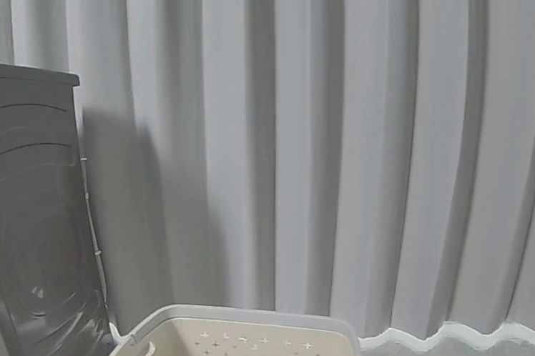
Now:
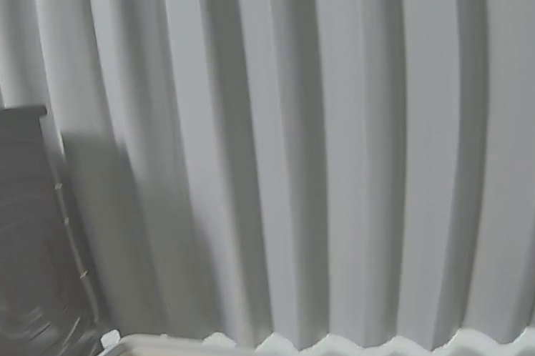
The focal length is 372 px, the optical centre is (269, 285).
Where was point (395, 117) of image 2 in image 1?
[405, 124]
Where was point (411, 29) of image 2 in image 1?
[425, 48]
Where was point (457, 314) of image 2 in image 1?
[446, 305]
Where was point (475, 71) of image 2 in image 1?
[477, 90]
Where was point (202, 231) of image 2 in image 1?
[214, 219]
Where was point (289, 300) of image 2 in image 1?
[297, 287]
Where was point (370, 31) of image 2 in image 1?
[392, 45]
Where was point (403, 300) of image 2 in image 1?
[399, 291]
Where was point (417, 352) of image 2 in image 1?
[410, 341]
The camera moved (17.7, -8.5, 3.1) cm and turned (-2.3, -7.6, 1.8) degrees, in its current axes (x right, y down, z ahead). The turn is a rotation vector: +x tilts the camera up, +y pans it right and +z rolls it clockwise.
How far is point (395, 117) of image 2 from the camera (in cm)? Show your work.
In image 1: (405, 124)
Lens distortion: too large to triangulate
Estimated depth ≈ 85.1 cm
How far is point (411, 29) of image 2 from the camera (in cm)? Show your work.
In image 1: (425, 48)
Lens distortion: too large to triangulate
Estimated depth ≈ 75.6 cm
